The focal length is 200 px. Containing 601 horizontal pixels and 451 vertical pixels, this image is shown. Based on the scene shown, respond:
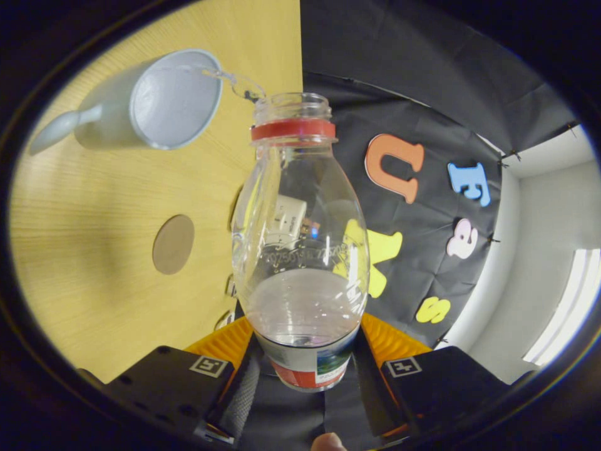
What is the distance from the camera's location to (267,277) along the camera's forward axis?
0.08 m

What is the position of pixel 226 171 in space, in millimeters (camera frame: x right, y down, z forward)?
(-164, -138, 424)

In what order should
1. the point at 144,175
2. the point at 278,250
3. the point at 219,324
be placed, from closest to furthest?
the point at 278,250, the point at 144,175, the point at 219,324

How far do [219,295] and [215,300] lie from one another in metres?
0.03

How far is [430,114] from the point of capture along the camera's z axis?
2.562ft

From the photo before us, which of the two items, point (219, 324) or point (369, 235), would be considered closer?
point (219, 324)

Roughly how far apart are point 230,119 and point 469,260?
1385mm

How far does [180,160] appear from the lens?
26.6 cm

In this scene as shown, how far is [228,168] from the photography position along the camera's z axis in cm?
43.0

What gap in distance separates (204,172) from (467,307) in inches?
66.75

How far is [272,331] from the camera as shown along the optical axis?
8.4cm

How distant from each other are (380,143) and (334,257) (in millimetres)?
915

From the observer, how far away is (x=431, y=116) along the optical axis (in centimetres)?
78.5

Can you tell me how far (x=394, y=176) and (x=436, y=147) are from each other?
371 mm

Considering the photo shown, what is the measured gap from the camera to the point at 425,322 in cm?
90.9

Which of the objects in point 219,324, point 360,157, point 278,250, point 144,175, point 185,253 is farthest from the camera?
point 360,157

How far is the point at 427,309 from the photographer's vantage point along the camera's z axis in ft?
2.96

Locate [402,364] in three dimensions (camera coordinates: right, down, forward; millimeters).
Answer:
(43, 67, 59)

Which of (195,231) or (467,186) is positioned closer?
(195,231)

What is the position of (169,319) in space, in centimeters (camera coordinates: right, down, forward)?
(-27.2, 21.7, 31.6)

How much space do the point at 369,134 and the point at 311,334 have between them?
0.93m

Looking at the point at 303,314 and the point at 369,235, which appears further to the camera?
the point at 369,235

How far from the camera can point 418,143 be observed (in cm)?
82.3
